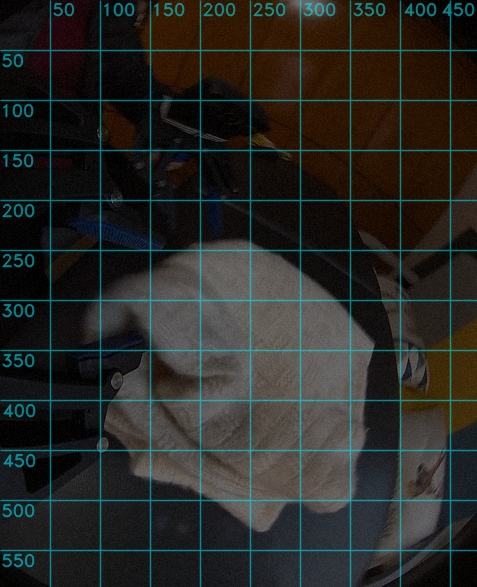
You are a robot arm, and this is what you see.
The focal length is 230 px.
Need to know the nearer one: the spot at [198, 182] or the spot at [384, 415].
the spot at [384, 415]
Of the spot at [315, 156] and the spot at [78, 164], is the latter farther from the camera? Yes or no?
no
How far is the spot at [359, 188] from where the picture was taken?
1.051m
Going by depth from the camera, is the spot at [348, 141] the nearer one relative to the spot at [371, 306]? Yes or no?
no
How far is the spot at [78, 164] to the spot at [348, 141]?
1.335m
